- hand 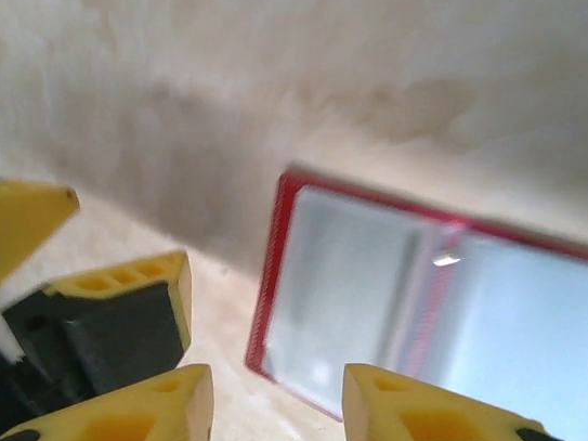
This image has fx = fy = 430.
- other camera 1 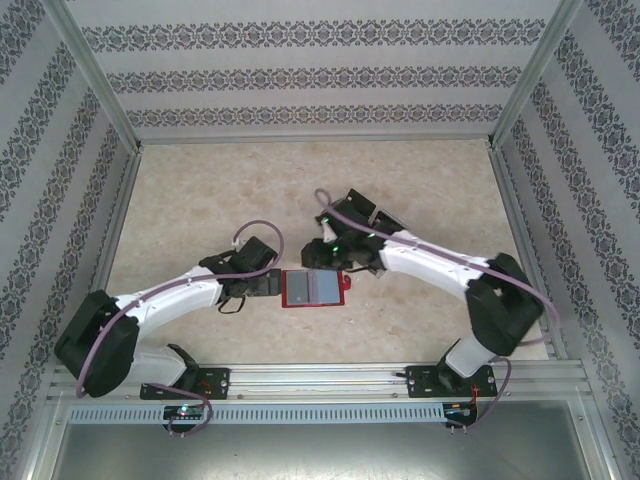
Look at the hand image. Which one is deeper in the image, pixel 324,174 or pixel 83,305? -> pixel 324,174
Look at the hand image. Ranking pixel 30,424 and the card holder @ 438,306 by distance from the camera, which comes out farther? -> the card holder @ 438,306
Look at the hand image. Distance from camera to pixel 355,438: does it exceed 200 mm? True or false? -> false
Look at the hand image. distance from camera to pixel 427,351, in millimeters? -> 176 mm
